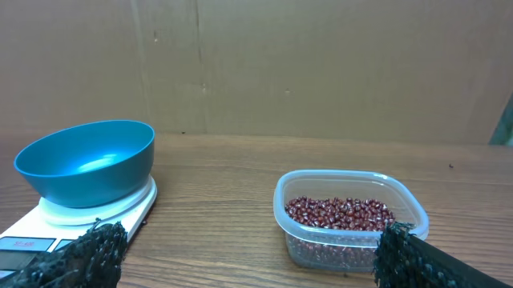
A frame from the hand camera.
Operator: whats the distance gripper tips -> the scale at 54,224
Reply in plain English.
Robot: Something like 13.5 inches.
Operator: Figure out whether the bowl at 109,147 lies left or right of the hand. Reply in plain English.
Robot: Confirmed: left.
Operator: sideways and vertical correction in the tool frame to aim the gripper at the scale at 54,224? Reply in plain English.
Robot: Shift 9.8 inches to the left and 6.1 inches down.
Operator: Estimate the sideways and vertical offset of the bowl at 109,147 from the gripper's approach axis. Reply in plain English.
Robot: To center the bowl at 109,147 on the tool axis, the gripper moves 9.6 inches to the left and 4.5 inches down.
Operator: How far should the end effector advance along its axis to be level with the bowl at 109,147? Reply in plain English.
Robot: Roughly 12.4 inches ahead of the tips.
